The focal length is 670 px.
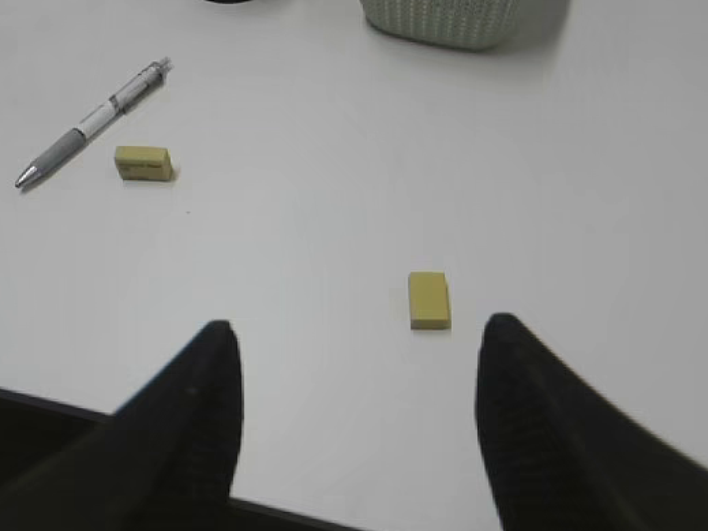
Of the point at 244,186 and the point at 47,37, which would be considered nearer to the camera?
the point at 244,186

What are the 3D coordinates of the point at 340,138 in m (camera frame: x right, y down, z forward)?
(-0.010, -0.089, 0.464)

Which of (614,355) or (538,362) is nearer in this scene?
(538,362)

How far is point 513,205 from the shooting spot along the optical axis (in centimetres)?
43.2

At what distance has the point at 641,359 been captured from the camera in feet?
1.22

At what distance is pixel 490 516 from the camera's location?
0.33 m

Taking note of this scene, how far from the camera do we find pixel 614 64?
51.1 cm

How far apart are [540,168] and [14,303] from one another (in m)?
0.34

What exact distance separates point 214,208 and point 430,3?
8.66 inches

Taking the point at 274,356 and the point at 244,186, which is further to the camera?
the point at 244,186

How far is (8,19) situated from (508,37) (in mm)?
397

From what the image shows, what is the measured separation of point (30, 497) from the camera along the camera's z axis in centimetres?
7.1

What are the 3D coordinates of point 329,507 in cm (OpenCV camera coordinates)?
(-1.2, 11.5, 32.7)

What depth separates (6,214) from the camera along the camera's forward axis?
0.42 m

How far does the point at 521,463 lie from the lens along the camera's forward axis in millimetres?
98

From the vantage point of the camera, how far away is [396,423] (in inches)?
13.77

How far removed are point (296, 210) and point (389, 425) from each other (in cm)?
15.1
